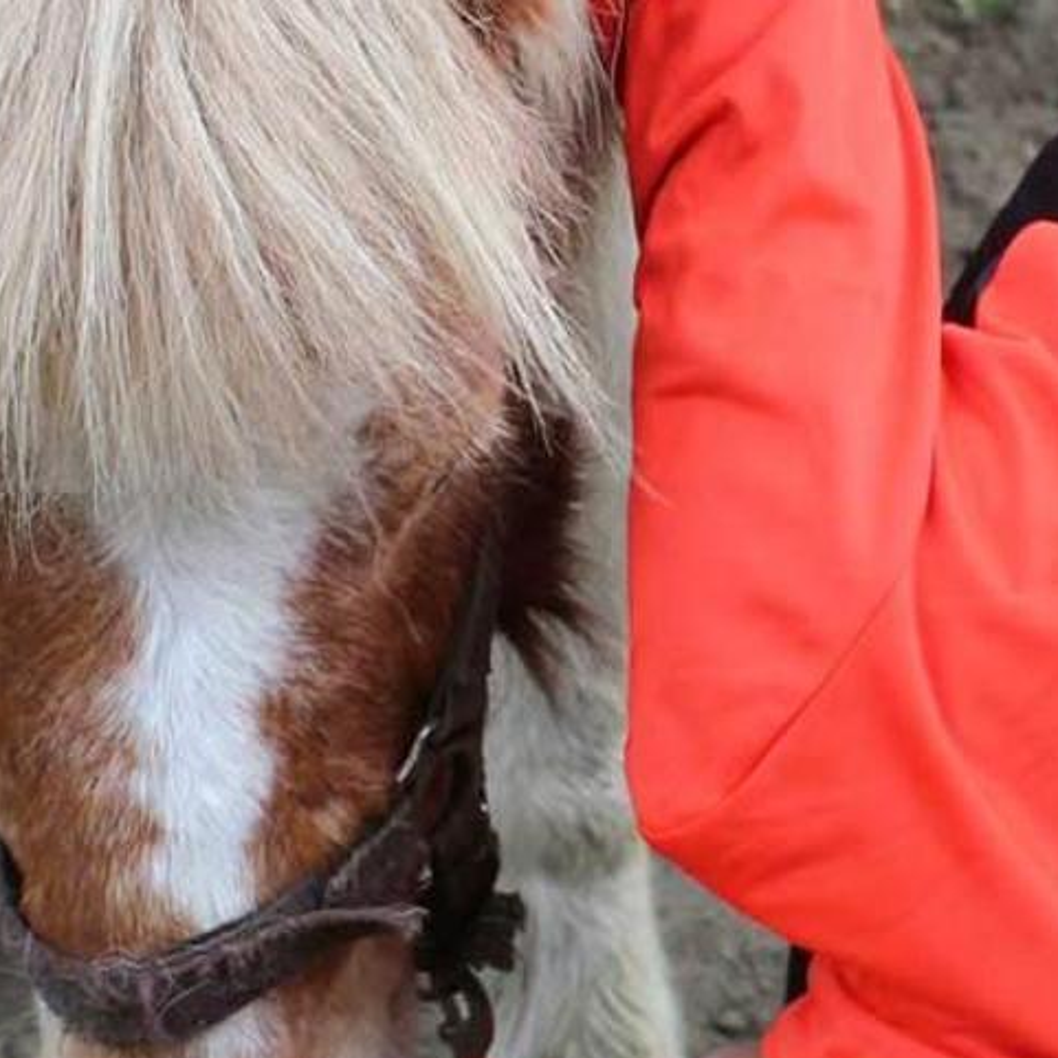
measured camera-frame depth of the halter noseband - 1.27 metres
